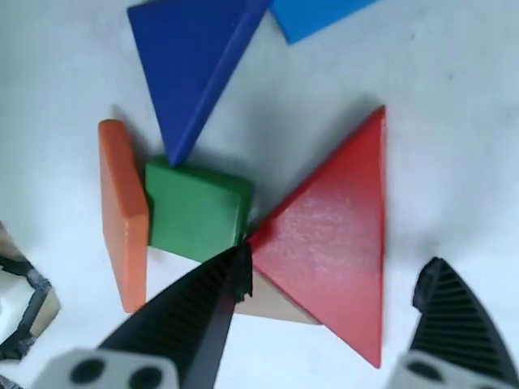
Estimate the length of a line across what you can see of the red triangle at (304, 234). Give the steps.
Actual size ≈ 4.7 cm
Endpoints: (255, 233), (384, 237)
Apparent size = √((384 − 255)² + (237 − 233)²) = 129 px
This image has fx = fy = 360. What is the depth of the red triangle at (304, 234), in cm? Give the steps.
Depth = focal length × actual size / apparent size = 360 × 4.7 / 129 = 13.1 cm
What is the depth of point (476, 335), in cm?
8.6
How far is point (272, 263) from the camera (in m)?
0.143
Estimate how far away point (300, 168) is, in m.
0.128
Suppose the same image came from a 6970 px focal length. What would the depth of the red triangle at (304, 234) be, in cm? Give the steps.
Depth = focal length × actual size / apparent size = 6970 × 4.7 / 129 = 253.9 cm
